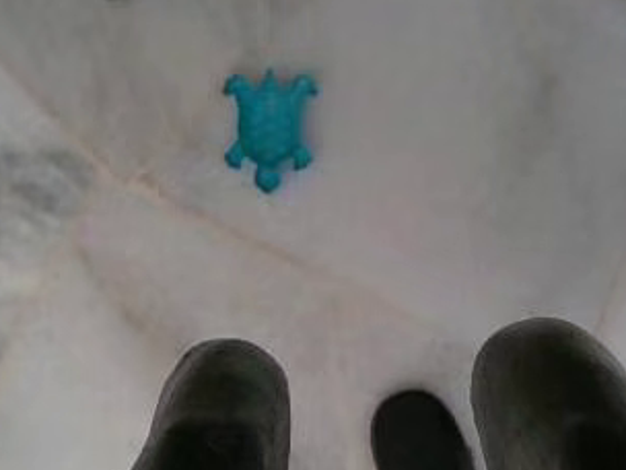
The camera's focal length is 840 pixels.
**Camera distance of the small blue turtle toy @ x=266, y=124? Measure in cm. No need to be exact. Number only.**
66

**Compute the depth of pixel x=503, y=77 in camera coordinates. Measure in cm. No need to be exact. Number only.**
66

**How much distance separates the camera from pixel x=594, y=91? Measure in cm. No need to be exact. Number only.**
66

